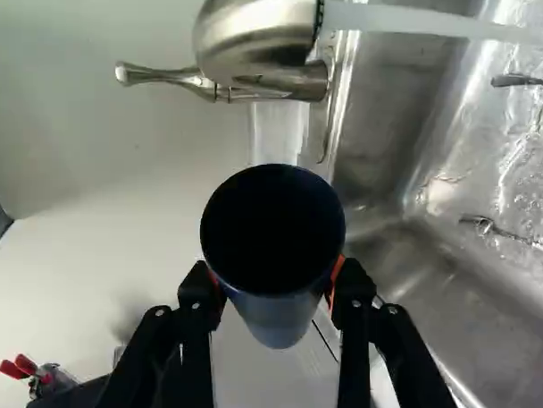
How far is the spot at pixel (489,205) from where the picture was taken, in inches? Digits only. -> 13.0
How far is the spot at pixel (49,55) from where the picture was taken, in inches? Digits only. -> 10.9
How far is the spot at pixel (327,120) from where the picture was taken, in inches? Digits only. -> 13.4
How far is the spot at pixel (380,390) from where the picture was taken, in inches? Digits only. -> 14.9
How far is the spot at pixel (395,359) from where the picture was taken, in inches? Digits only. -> 4.1
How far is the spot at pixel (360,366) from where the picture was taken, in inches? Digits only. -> 3.5
